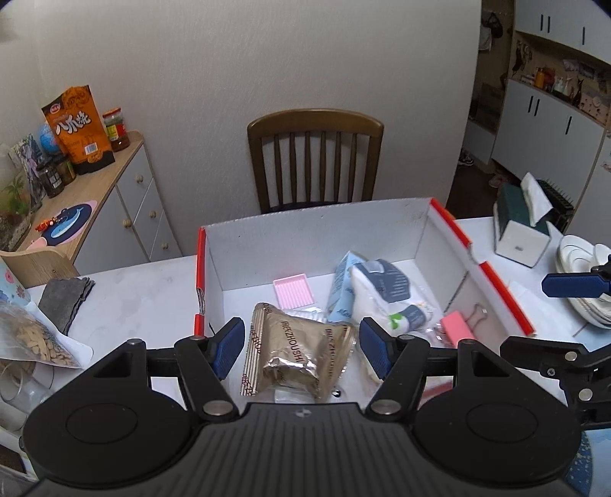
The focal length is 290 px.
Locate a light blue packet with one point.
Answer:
[344,283]

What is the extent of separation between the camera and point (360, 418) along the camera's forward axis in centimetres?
5.5

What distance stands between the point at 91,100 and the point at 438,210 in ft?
2.649

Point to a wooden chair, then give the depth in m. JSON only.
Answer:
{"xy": [316, 122], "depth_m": 0.882}

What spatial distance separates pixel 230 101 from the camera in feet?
2.644

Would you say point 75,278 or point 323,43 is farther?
point 323,43

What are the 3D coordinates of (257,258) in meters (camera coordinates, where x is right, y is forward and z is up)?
(-0.052, 0.336, -0.005)

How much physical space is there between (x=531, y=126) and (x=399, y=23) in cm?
170.8

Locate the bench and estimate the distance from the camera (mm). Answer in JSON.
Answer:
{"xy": [134, 306], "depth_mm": 343}

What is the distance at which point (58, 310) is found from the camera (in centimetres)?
31.7

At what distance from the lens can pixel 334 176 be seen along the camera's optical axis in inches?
40.61

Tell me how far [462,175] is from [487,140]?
458 millimetres

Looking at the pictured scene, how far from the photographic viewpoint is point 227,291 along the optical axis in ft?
1.190

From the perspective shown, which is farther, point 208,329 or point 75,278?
point 75,278

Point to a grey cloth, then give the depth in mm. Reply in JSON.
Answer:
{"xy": [65, 300], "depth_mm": 331}

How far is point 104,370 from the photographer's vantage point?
67mm

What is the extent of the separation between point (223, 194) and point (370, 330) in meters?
1.006

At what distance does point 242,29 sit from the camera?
25.43 inches

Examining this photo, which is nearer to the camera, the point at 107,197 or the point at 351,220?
the point at 351,220

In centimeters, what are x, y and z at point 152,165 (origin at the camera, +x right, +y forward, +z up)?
(-52.9, 88.2, 31.7)

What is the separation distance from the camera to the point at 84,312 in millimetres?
330

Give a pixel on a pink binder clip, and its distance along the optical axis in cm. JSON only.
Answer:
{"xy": [458, 325], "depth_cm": 28.0}

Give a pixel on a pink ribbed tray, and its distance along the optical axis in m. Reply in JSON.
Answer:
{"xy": [293, 293], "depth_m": 0.359}
